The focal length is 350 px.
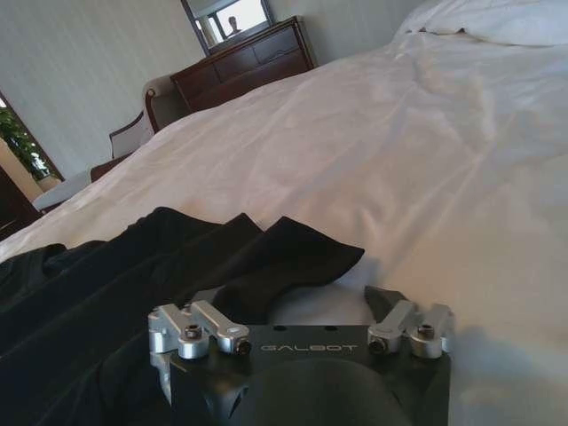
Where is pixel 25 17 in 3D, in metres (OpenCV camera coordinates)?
(-2.419, -1.904, 3.286)

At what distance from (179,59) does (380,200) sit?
349.5 cm

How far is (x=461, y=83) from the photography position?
0.440m

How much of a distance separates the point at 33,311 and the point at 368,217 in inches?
12.17

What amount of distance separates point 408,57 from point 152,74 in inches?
128.37

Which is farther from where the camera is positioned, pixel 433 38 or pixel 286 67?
pixel 286 67

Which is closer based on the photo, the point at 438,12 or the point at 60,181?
the point at 438,12

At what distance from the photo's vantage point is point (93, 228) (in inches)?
20.69

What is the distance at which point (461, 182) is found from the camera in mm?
240

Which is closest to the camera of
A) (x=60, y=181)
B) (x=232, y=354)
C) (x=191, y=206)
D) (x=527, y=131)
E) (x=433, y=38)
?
(x=232, y=354)

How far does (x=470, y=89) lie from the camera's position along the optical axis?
40.9 cm

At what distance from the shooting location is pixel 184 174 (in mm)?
591

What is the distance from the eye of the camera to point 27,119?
383.2 centimetres

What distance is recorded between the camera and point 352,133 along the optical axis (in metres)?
0.440

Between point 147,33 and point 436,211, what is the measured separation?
3.665m

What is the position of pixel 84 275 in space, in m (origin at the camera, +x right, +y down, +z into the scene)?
(-0.192, 0.058, 0.341)

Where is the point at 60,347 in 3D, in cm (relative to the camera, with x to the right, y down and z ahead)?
(-16.2, 9.7, 25.5)

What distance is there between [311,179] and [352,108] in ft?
0.684

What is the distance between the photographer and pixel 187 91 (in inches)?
116.15

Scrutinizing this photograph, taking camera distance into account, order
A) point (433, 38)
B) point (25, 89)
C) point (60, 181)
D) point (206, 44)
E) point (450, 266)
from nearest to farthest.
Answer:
point (450, 266) → point (433, 38) → point (206, 44) → point (25, 89) → point (60, 181)

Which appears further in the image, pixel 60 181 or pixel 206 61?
pixel 60 181

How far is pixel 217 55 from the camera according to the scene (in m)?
2.765

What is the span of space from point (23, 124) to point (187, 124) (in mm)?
3745
